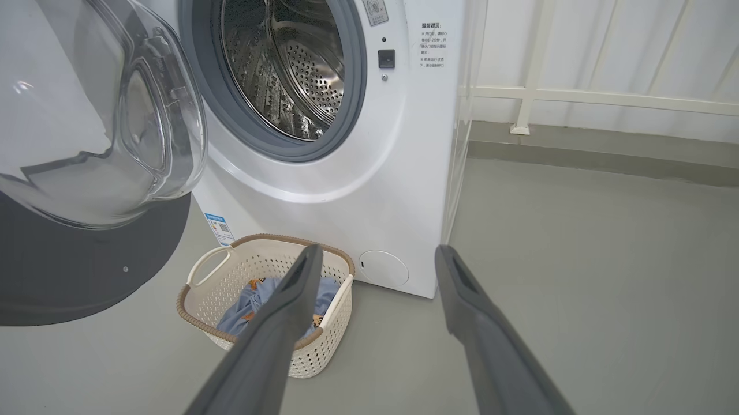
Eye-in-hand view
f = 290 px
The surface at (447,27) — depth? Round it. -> 31 cm, roughly.
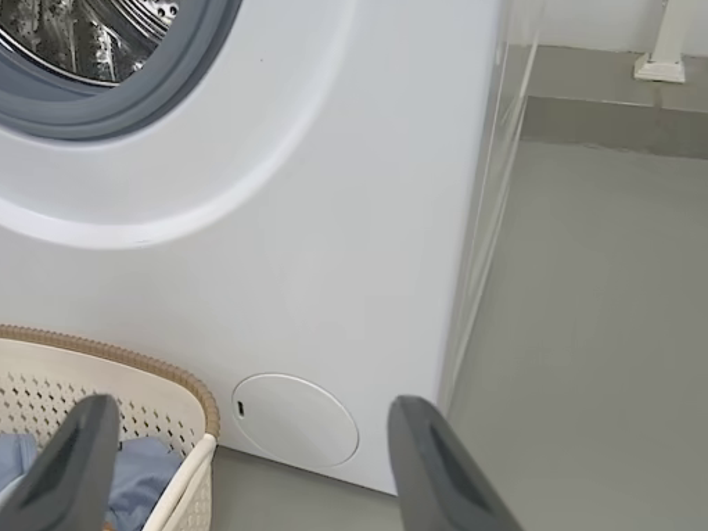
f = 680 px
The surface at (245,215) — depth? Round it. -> 43 cm, roughly.
